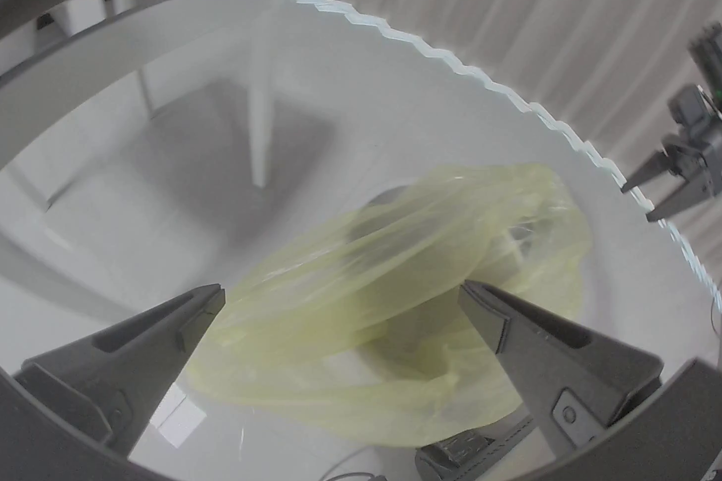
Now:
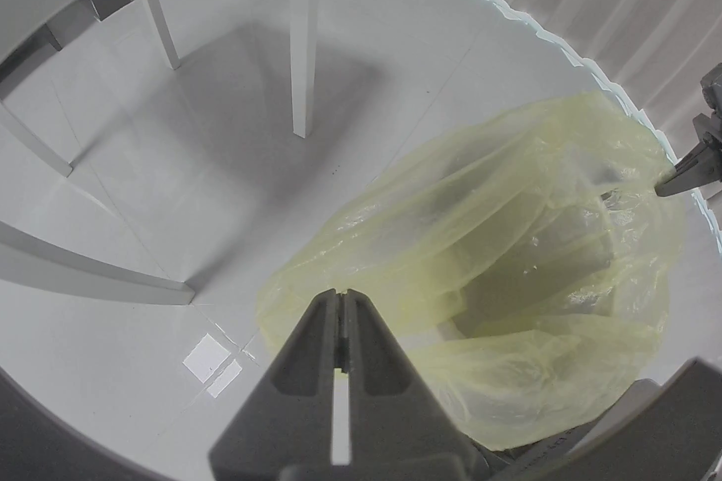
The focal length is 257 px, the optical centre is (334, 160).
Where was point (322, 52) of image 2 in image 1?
[281, 111]
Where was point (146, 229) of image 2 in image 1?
[117, 265]
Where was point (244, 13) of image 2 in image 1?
[215, 70]
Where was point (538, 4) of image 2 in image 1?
[486, 57]
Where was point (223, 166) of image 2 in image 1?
[190, 211]
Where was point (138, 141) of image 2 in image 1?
[113, 184]
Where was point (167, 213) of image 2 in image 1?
[137, 251]
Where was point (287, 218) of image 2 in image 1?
[245, 259]
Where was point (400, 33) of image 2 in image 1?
[355, 92]
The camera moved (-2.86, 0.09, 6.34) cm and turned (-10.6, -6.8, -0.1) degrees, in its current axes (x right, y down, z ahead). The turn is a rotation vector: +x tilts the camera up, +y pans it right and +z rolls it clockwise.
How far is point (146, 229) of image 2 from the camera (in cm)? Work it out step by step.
In image 1: (117, 265)
Lens distortion: too large to triangulate
Estimated depth ≈ 35.0 cm
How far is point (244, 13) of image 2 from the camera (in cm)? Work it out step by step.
In image 1: (215, 70)
Lens distortion: too large to triangulate
Estimated depth ≈ 66.1 cm
